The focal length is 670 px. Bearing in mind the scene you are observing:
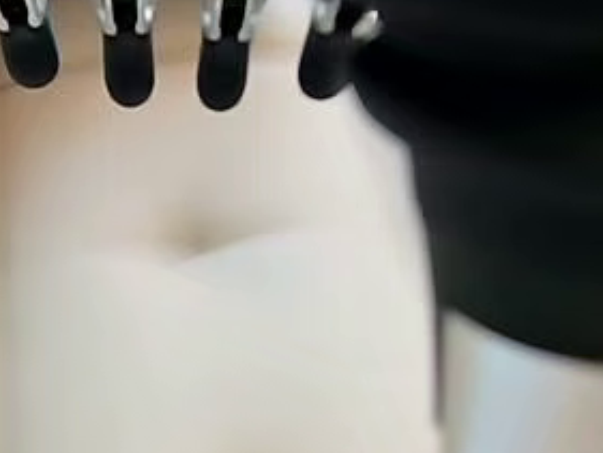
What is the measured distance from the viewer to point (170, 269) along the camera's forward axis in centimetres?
47.3

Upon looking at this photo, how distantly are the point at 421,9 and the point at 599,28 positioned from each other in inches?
0.54

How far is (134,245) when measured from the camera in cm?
47.7

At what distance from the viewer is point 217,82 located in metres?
0.190

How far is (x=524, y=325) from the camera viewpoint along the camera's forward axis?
6.7cm

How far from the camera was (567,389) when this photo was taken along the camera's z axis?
0.221ft

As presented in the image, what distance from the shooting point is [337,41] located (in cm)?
14.8

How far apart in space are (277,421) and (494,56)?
1.349ft

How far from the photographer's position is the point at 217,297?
1.540ft

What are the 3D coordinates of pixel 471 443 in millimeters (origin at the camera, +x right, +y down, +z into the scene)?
(19, 25, 82)

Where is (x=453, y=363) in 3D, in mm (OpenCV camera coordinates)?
(16, 15, 77)

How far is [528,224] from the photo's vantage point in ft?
0.198

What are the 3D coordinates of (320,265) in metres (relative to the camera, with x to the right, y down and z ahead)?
(0.013, 0.028, 0.488)

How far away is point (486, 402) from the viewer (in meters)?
0.075
